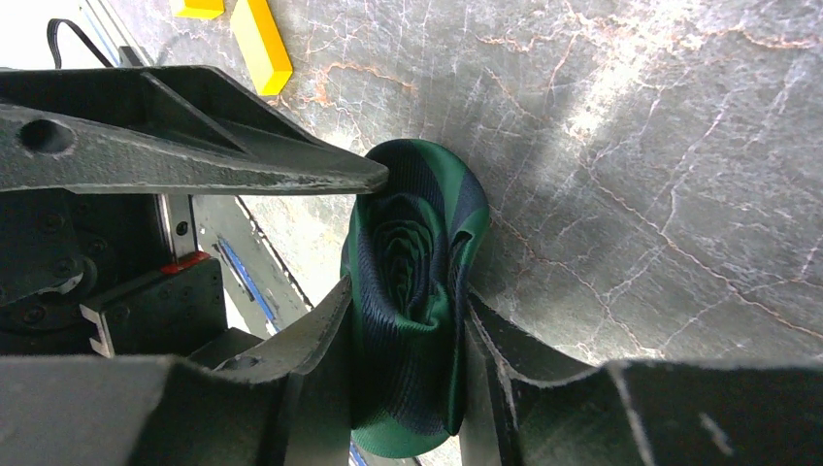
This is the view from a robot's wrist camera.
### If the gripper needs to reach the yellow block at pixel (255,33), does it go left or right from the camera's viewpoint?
left

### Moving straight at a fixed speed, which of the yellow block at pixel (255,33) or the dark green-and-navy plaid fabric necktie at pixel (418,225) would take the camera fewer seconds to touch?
the dark green-and-navy plaid fabric necktie

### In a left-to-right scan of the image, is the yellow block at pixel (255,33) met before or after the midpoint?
before

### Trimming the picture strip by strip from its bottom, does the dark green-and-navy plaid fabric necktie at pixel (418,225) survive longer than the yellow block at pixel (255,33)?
no

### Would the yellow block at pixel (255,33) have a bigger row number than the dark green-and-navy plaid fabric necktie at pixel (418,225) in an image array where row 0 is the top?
no

